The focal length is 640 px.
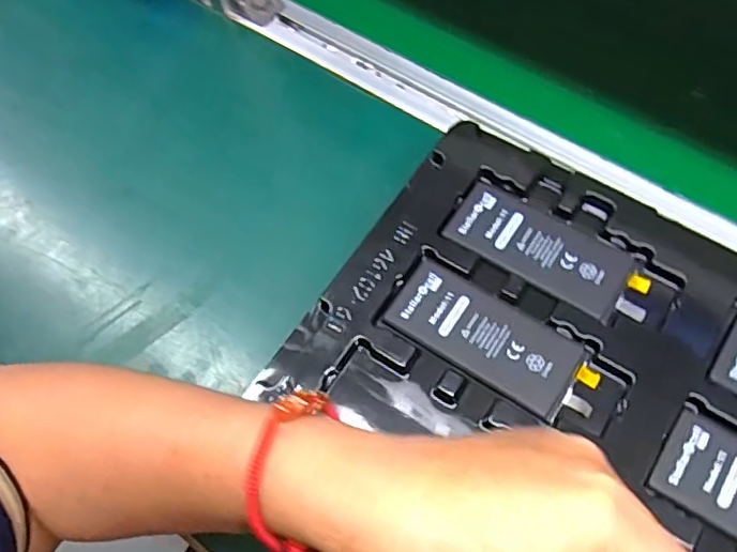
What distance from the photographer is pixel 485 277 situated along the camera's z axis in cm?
34.3

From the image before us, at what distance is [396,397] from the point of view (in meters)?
0.321

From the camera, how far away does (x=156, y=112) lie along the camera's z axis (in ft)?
1.555

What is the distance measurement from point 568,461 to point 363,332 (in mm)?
151

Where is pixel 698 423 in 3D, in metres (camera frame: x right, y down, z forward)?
(0.156, 0.069, 0.303)

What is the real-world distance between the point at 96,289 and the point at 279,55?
0.225 m

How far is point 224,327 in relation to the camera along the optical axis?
0.397 m

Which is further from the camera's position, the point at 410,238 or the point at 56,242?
the point at 56,242

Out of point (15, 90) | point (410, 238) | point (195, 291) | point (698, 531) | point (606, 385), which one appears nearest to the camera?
point (698, 531)

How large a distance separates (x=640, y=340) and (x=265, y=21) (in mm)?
367

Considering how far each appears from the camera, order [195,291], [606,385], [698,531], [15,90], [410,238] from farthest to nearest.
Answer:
[15,90]
[195,291]
[410,238]
[606,385]
[698,531]

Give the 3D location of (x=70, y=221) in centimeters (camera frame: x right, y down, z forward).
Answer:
(-20.2, -3.7, 43.5)

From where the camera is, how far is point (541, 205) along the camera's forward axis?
0.363 metres

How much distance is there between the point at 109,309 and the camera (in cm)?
40.2

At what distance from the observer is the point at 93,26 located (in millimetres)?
525

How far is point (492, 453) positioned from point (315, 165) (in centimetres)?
28.3

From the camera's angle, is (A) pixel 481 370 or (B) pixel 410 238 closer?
(A) pixel 481 370

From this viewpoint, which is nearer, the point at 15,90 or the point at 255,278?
the point at 255,278

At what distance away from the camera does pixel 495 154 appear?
1.228 feet

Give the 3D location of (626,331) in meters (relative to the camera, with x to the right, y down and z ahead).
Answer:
(0.130, 0.028, 0.325)

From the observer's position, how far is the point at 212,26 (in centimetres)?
51.3

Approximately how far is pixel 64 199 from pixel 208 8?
196mm

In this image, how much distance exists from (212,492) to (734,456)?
23.3 centimetres
